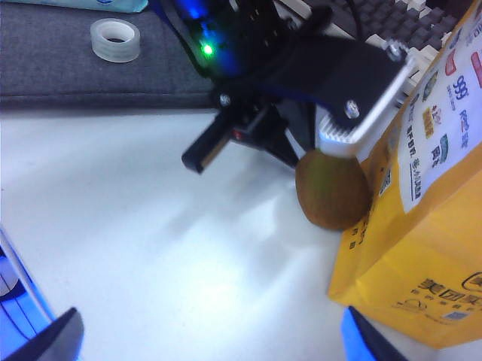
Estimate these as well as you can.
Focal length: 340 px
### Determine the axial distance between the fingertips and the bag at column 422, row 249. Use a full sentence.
Projected onto the approach axis, the distance from the fingertips to the bag at column 422, row 249 comes to 7.6 centimetres.

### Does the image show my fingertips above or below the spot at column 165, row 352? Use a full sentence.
In the image, the fingertips are above the spot at column 165, row 352.

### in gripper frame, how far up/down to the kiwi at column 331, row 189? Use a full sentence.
In the gripper's own frame, the vertical correction needed to align with the kiwi at column 331, row 189 is 6.3 centimetres down.

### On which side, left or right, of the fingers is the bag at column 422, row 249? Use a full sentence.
Compared with the jaws, the bag at column 422, row 249 is off to the right.

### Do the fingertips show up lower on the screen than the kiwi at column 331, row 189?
Yes.

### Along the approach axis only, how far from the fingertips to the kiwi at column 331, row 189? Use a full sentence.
The forward distance from the fingertips along the gripper's axis to the kiwi at column 331, row 189 is 16.0 centimetres.

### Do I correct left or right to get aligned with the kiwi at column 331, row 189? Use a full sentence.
Relative to my fingers, the kiwi at column 331, row 189 is on my right.

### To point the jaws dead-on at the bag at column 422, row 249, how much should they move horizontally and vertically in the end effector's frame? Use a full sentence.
The sideways and vertical offset from the gripper's axis to the bag at column 422, row 249 is 10.1 centimetres right and 4.5 centimetres down.

